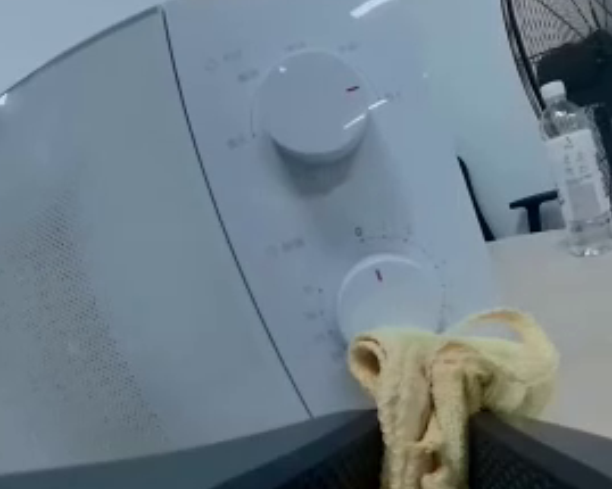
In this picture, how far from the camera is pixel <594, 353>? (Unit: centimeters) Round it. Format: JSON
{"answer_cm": 17}
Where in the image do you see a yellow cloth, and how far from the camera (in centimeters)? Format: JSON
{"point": [433, 449], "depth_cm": 9}
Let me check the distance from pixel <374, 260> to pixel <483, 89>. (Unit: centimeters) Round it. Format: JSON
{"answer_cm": 143}
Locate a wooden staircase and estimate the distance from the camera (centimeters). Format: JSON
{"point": null, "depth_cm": null}
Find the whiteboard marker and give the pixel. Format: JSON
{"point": null}
